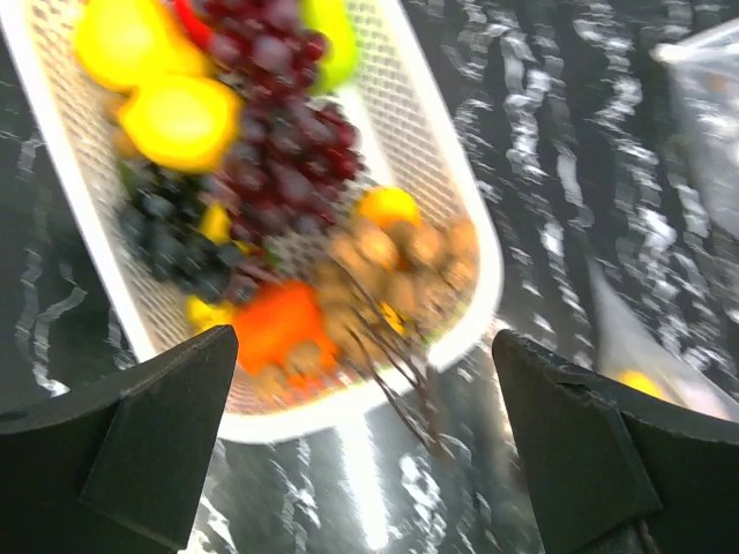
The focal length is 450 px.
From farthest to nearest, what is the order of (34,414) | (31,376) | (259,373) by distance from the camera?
1. (31,376)
2. (259,373)
3. (34,414)

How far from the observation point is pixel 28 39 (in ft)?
0.866

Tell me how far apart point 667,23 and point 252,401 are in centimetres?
58.1

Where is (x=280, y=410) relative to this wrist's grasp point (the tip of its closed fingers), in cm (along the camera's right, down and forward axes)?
(-5.4, 6.0, 12.6)

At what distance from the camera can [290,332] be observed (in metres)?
0.282

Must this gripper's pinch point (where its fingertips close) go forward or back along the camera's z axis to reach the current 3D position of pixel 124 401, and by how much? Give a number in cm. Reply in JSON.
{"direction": "back", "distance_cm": 6.6}

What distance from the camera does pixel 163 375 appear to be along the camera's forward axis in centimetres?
9.9

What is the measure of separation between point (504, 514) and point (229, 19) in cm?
43.0

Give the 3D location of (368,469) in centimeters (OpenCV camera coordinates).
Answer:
(-0.2, 15.3, 36.6)

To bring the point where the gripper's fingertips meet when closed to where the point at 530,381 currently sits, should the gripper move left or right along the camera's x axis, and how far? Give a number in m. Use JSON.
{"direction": "right", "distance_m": 0.044}

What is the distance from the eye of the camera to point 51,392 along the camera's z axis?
0.320 metres

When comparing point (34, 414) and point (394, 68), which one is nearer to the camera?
point (34, 414)

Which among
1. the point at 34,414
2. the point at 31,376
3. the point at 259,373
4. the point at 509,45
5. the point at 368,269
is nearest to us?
the point at 34,414

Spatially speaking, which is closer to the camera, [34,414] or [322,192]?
[34,414]

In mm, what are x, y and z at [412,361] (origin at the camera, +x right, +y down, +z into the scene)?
(27, 52, 292)

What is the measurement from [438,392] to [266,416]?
0.548 ft

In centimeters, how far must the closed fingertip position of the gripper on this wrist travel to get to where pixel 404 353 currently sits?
14.3

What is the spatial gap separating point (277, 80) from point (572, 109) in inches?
12.35

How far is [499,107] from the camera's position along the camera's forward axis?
432mm

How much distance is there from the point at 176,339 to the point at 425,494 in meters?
0.237

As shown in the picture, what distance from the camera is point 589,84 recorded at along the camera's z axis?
460 mm

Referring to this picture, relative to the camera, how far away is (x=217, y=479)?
1.111 feet

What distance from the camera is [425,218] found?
0.367 meters

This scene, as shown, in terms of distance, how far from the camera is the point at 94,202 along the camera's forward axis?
26.6cm

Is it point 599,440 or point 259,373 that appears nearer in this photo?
point 599,440

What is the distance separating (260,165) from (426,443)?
0.849 feet

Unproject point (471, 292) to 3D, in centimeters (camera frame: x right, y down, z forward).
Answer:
(7.0, 0.8, 31.5)
